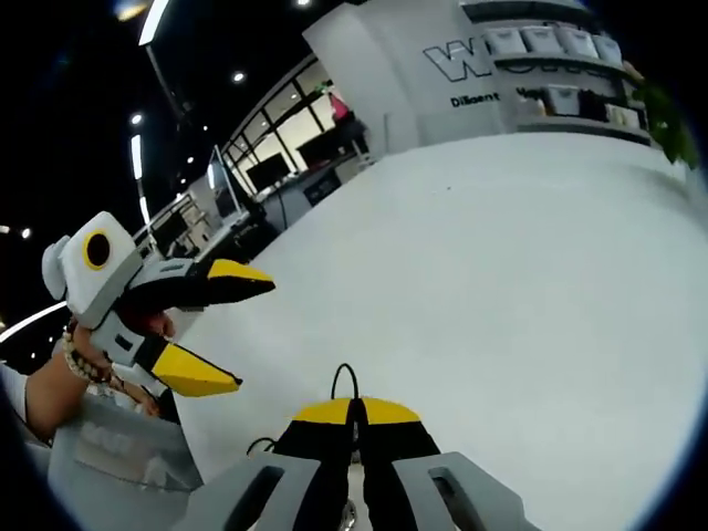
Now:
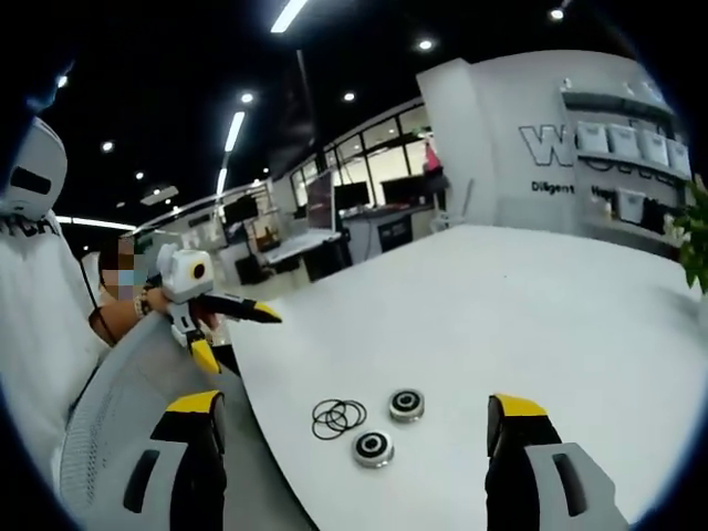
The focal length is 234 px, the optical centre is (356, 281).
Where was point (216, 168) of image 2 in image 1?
[136, 200]
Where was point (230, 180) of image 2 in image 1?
[153, 206]
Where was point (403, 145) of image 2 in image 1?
[308, 105]
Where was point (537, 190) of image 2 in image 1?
[458, 106]
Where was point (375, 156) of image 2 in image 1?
[284, 126]
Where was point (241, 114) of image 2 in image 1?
[137, 137]
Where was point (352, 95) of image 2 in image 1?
[241, 75]
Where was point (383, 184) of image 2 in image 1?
[299, 149]
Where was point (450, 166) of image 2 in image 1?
[361, 108]
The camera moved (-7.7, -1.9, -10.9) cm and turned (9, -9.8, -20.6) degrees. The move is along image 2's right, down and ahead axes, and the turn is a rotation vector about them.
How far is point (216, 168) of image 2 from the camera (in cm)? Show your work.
Match in image 1: (136, 200)
Lens distortion: too large to triangulate
Depth by eye ≈ 349.0 cm
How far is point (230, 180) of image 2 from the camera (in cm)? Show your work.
Match in image 1: (153, 206)
Lens distortion: too large to triangulate
Depth by eye ≈ 416.1 cm
